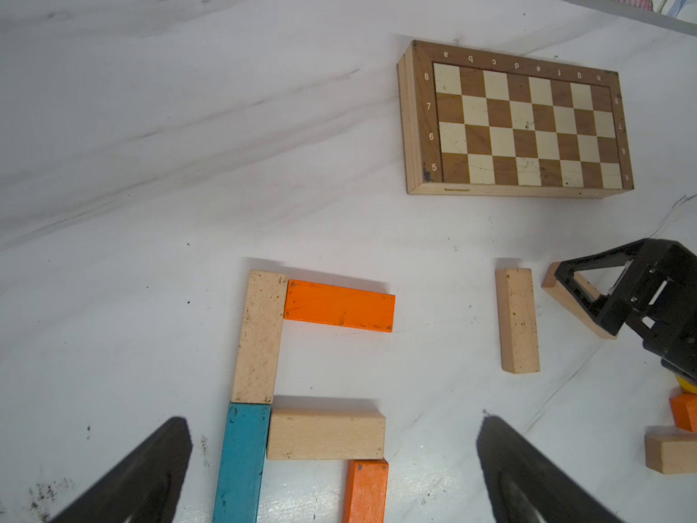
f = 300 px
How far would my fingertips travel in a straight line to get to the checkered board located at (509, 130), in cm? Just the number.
29.3
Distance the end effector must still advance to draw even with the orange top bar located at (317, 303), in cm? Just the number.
13.5
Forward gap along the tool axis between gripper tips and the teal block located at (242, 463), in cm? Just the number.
6.7
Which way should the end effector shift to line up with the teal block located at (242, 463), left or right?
left
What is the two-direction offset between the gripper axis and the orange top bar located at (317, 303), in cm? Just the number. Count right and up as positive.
[-1.4, -4.4]
